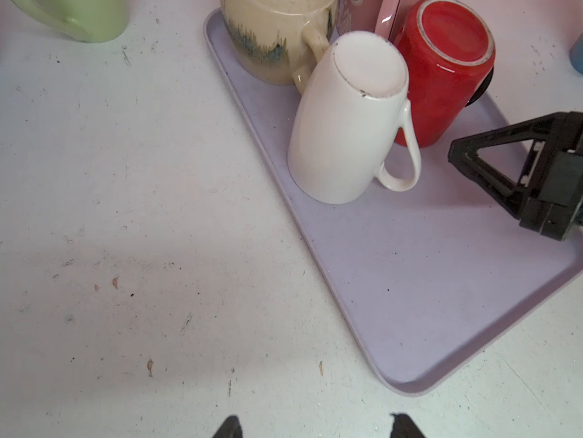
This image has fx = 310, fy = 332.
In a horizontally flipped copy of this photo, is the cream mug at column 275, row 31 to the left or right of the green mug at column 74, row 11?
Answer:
Left.
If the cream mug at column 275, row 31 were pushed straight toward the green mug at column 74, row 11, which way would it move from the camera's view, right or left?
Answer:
Left.
